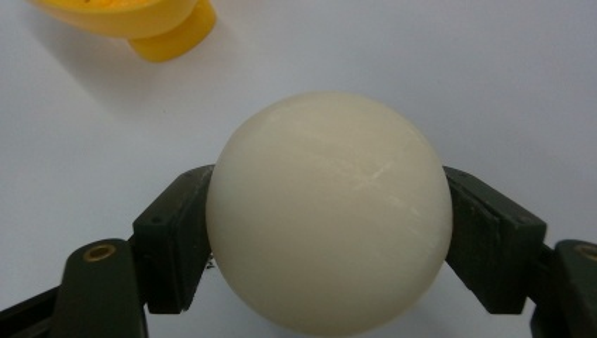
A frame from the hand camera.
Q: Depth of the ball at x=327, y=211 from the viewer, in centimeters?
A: 7.4 centimeters.
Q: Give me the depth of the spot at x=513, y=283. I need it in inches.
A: 2.7 inches.
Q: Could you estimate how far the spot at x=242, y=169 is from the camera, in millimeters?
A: Depth: 80 millimeters.
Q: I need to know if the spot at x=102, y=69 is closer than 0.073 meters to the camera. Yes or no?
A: no
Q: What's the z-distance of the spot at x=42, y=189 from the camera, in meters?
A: It's roughly 0.163 meters from the lens.
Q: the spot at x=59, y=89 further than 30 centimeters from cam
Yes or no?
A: no
